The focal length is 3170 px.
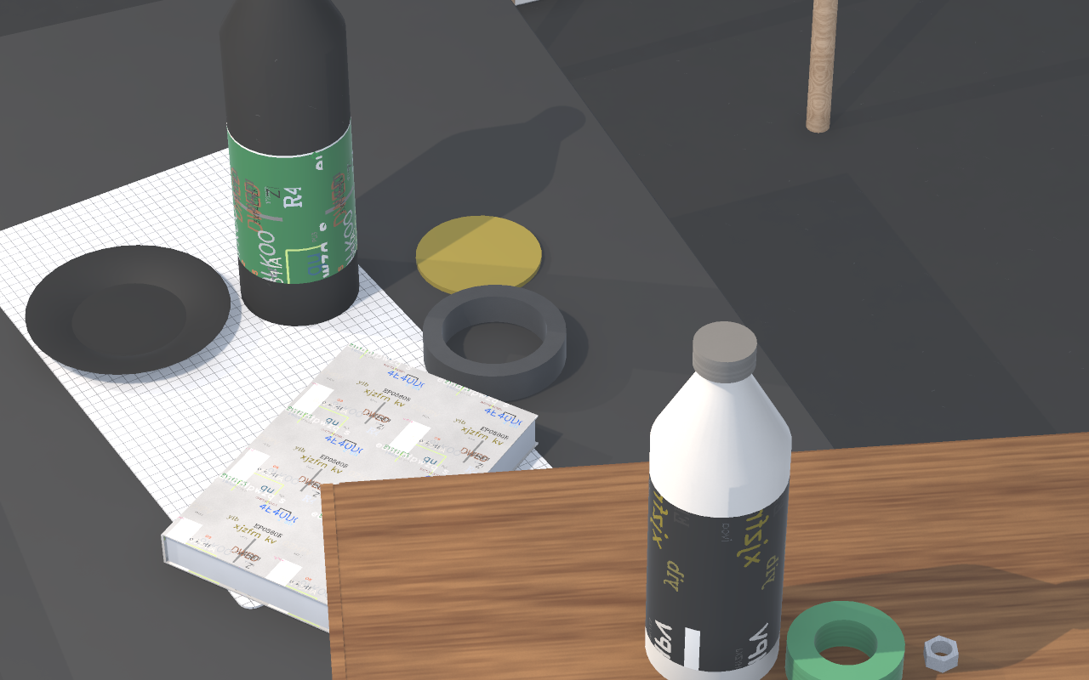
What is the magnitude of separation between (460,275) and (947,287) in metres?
1.28

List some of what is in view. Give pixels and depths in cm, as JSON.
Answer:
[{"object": "plate", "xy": [128, 309], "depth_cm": 232.7}, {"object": "book", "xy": [335, 443], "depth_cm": 218.0}]

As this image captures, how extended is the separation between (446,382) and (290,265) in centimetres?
15.1

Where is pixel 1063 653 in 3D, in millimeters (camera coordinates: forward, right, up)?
(1611, 264, -159)

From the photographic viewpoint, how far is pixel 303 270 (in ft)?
7.50

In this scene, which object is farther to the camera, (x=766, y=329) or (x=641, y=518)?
(x=766, y=329)

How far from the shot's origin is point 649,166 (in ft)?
12.15

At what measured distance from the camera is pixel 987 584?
5.411 ft

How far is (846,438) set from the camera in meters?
3.34

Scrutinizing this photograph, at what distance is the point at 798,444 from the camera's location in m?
2.22

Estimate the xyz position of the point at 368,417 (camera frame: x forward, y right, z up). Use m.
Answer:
(2.201, -0.122, -0.054)

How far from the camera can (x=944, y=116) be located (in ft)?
12.39

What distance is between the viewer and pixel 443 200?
2.44 meters

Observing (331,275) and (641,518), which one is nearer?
(641,518)

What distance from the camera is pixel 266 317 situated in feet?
7.62

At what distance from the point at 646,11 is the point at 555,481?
229.5cm

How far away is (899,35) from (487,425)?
183.2 cm
